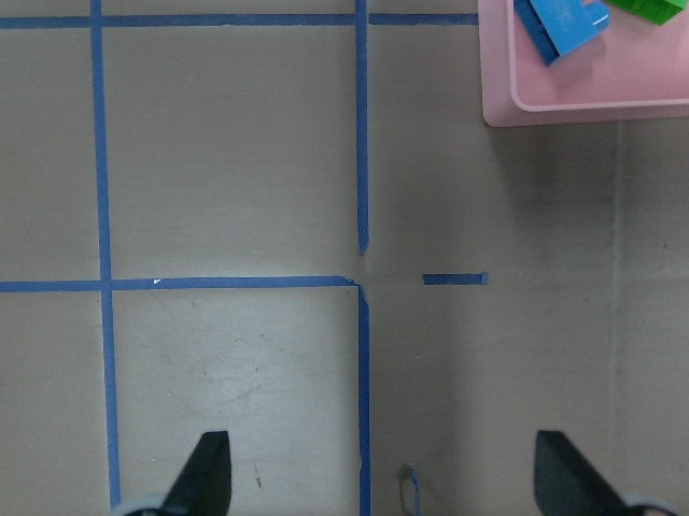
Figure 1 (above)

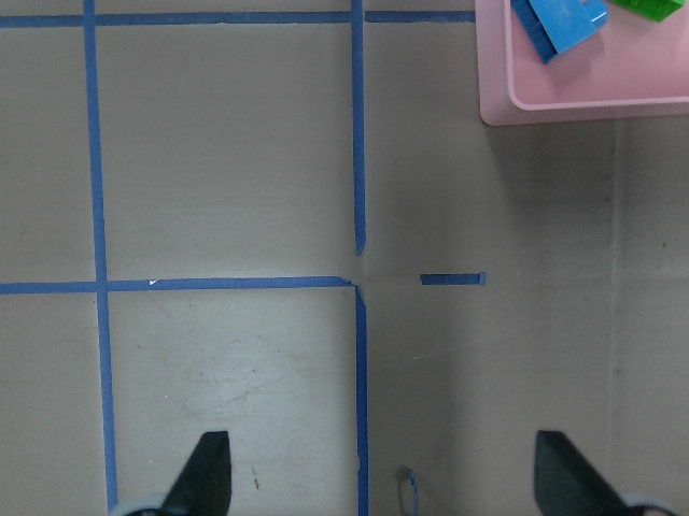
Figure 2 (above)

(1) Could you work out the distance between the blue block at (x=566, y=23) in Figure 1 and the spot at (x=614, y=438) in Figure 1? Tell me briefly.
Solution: Roughly 0.387 m.
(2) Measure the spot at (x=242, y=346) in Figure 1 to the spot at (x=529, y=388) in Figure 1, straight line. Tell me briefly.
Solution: Roughly 0.277 m in a straight line.
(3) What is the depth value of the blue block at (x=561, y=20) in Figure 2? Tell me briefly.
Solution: Somewhere near 0.420 m.
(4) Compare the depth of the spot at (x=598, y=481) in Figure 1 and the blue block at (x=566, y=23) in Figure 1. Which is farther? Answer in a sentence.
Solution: The blue block at (x=566, y=23) in Figure 1 is deeper.
